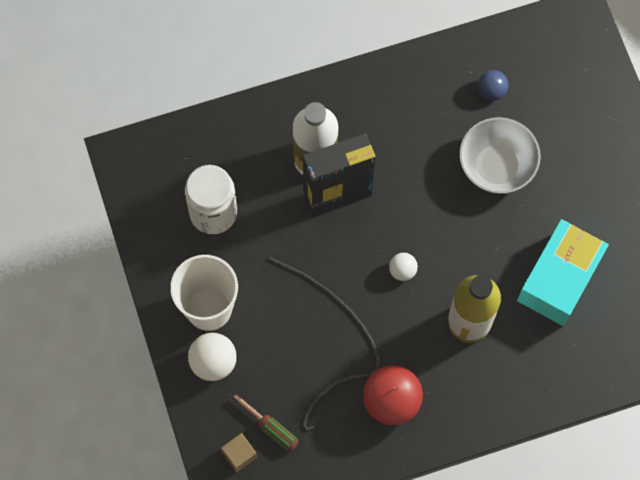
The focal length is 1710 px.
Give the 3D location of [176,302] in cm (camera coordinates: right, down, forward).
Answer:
(-19.5, 8.5, 232.4)

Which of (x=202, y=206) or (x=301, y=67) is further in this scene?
(x=301, y=67)

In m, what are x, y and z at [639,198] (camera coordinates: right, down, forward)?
(0.466, -0.061, 2.490)

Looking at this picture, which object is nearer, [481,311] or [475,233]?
[481,311]

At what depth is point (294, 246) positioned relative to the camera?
8.091 ft

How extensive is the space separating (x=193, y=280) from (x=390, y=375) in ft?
1.02

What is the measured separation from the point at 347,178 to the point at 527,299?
0.31m

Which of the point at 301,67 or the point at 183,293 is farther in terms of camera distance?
the point at 301,67

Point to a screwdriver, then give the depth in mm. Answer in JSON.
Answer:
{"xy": [271, 427], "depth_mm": 2364}

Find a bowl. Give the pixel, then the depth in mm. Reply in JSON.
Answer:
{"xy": [500, 155], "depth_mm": 2506}

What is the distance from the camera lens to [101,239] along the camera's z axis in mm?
3154

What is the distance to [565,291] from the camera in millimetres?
2382

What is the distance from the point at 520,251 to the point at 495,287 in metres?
0.17

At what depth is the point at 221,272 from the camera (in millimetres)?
2376

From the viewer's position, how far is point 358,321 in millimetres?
2427

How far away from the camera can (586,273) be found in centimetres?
239.1

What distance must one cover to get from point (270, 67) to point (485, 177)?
0.87m

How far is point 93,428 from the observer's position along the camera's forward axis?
9.993ft

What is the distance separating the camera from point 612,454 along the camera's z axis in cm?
303.5
